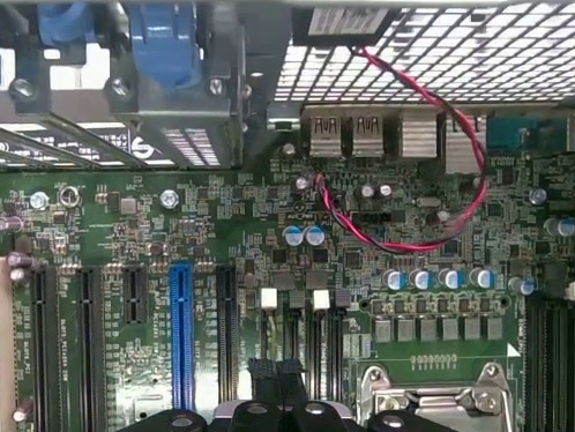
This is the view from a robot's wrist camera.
Between the CPU socket located at column 441, row 392 and the point at column 386, row 17, which is at greater depth?
CPU socket located at column 441, row 392
whats closer to the camera the point at column 52, row 158 or the point at column 313, row 288
point at column 52, row 158
Looking at this photo, would you say the point at column 98, row 268 is nearer to the camera than the point at column 333, row 73?
no
What's the depth of the point at column 172, row 184 in this frame (cm)? Just the number.
20.5
how far away is the point at column 137, row 248 from the camera in this shot
Give it in cm. Just the number.
20.3
Distance from the point at column 137, row 248 to the point at column 52, row 158 (cm)? Just the number.
5.3
